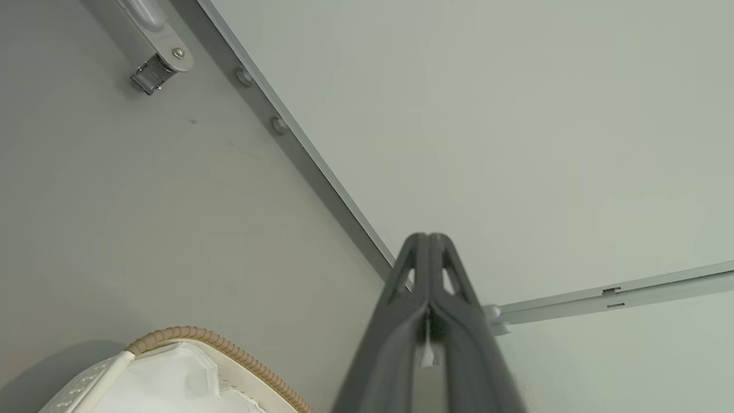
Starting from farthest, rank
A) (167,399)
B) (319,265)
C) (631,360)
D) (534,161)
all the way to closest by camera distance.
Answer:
1. (631,360)
2. (319,265)
3. (534,161)
4. (167,399)

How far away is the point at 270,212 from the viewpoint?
2.310 ft

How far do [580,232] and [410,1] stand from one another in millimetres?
487

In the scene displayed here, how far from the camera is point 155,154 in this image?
56.4cm

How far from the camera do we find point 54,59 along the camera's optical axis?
0.49m

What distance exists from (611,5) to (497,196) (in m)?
0.33

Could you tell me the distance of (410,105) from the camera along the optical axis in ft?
2.03

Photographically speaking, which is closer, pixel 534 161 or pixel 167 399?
pixel 167 399

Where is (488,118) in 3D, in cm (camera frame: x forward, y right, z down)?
(59.3, 19.2, -14.0)

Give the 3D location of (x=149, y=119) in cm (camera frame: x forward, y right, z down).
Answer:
(57.0, -29.7, -11.9)

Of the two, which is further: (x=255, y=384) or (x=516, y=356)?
(x=516, y=356)

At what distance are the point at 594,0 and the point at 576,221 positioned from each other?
1.193ft

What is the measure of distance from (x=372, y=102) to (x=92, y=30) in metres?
0.38

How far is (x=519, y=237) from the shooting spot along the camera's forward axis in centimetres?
71.7

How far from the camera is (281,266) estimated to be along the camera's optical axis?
68.8 cm

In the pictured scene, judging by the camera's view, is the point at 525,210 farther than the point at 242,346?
Yes

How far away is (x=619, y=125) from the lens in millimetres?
535

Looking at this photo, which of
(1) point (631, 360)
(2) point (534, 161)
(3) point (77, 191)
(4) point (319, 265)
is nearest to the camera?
(3) point (77, 191)

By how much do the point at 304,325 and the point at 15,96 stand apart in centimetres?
48.8

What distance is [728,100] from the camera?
46.7 cm

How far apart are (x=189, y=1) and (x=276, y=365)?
617mm

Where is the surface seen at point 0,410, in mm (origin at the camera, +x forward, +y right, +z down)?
(363, -333, 185)

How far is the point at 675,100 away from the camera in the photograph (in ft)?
1.61
